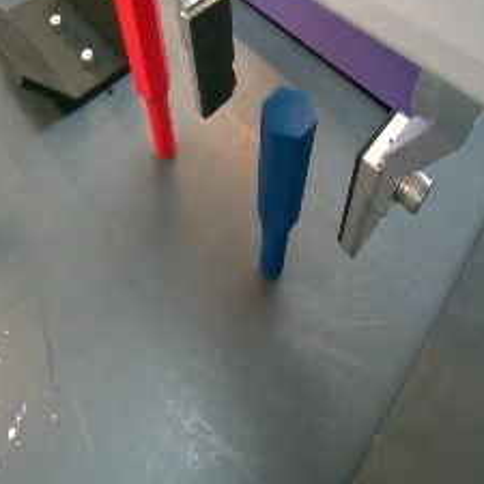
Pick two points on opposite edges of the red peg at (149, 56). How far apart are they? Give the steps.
True size ≈ 1.9 cm
Edge pixels: (130, 59), (164, 54)
Size in pixels = √((164 - 130)² + (59 - 54)²) = 34 px
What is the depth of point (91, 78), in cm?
27.1
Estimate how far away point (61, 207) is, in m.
0.23
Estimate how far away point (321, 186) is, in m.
0.24
